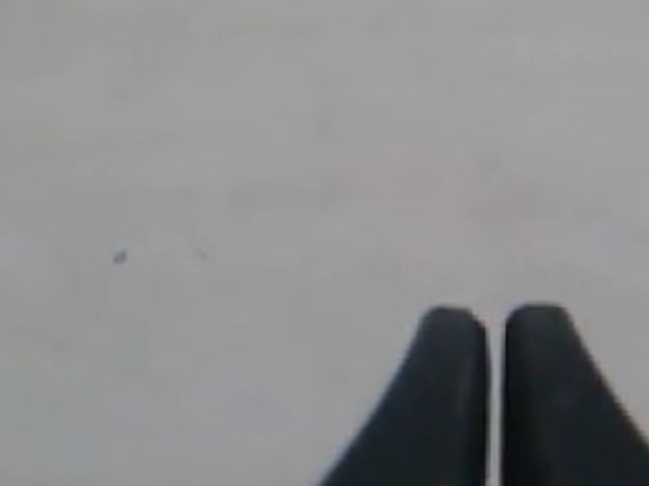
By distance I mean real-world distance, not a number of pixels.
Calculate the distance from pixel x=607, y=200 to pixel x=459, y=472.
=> ~29.7 cm
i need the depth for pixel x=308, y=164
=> ~40.6 cm
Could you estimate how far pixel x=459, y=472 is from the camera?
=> ~8.8 cm
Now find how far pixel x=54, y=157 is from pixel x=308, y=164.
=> ~8.6 cm
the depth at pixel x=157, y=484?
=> ~33.3 cm
